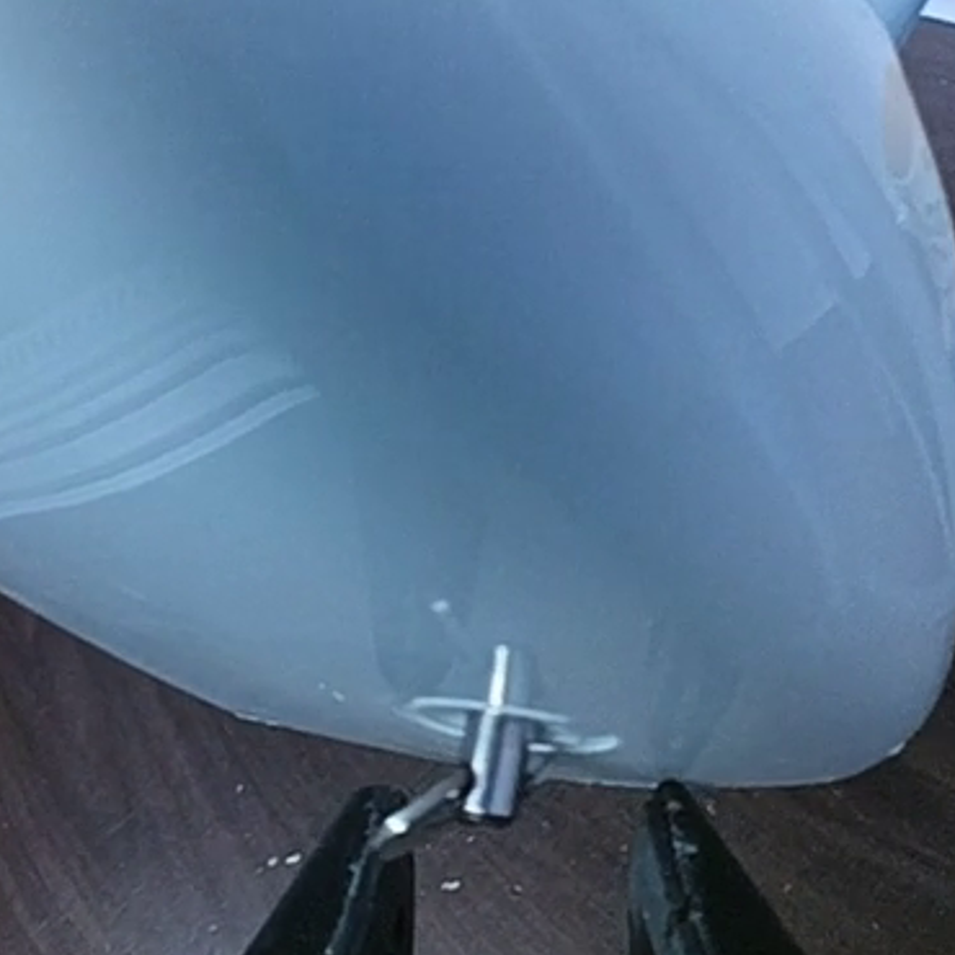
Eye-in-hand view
- Work out how much the end effector should move sideways and vertically to point at the small metal winding key @ [494, 731]. (in centimeters) A rough figure will do. Format: JSON Positive means right and up.
- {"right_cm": 0, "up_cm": 3}
